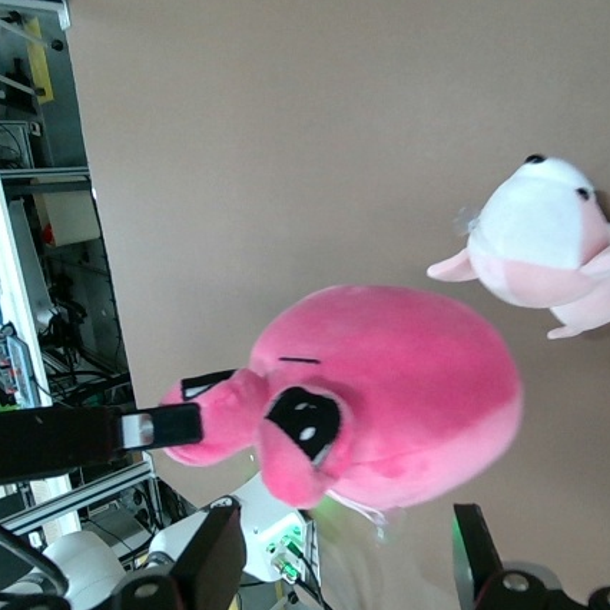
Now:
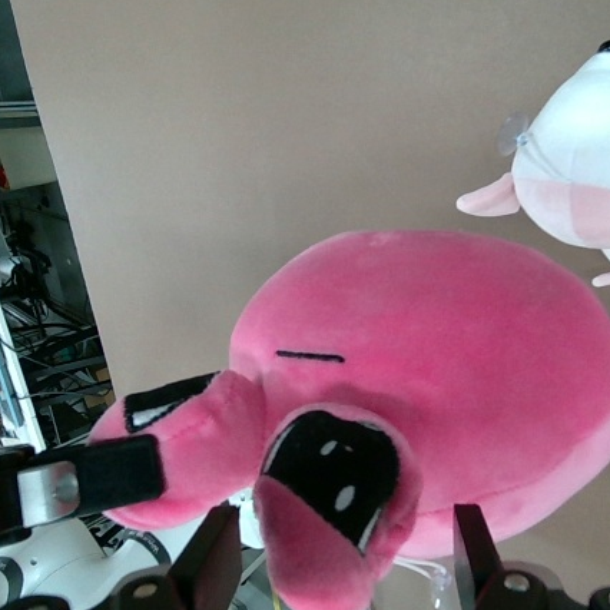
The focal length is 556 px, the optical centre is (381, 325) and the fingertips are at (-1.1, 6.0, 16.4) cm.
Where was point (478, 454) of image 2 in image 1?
[398, 425]
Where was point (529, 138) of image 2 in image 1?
[476, 224]
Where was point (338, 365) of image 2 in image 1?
[316, 366]
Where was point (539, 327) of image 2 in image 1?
[446, 349]
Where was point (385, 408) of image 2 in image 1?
[340, 390]
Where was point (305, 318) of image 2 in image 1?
[299, 337]
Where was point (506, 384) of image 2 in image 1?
[419, 383]
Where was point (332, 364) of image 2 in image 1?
[312, 365]
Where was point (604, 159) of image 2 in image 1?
[527, 242]
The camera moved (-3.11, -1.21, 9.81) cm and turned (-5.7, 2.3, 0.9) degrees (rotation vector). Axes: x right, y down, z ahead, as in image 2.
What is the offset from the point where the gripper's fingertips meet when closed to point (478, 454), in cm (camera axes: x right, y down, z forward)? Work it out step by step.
Same point in image 1: (398, 425)
Lens distortion: small
Corrected for the turn = (398, 425) rotated by (5.7, -2.3, -0.9) degrees = (377, 369)
Shift in x = 377 − 478 = -101 px
Pixels from centre = 377 − 381 = -4 px
Depth = (focal length × move right − pixels from centre × move ahead) / shift = (556 × (-3.11) − (-4) × 9.81) / (-101) = (-1729.16 − (-39.24)) / (-101) = -1689.92 / (-101) = 16.7 cm
Right of the camera = (x − centre x) × depth / focal length = (478 − 381) × 16.7 / 556 = 2.9 cm
Down from the camera = (y − centre y) × depth / focal length = (454 − 325) × 16.7 / 556 = 3.9 cm
From the fingertips = (right, down, depth) − fingertips = (2.9, 3.9, 16.7) − (-1.1, 6.0, 16.4) = (4.0, -2.1, 0.3) cm
Between the fingers? no
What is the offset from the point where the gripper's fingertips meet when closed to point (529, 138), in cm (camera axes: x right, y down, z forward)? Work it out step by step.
Same point in image 1: (476, 224)
Lens distortion: small
Corrected for the turn = (476, 224) rotated by (5.7, -2.3, -0.9) degrees = (453, 165)
Shift in x = 453 − 529 = -76 px
Pixels from centre = 453 − 381 = 72 px
Depth = (focal length × move right − pixels from centre × move ahead) / shift = (556 × (-3.11) − 72 × 9.81) / (-76) = (-1729.16 − 706.32) / (-76) = -2435.48 / (-76) = 32.0 cm
Right of the camera = (x − centre x) × depth / focal length = (529 − 381) × 32.0 / 556 = 8.5 cm
Down from the camera = (y − centre y) × depth / focal length = (138 − 325) × 32.0 / 556 = -10.8 cm
From the fingertips = (right, down, depth) − fingertips = (8.5, -10.8, 32.0) − (-1.1, 6.0, 16.4) = (9.6, -16.8, 15.6) cm
Between the fingers? no
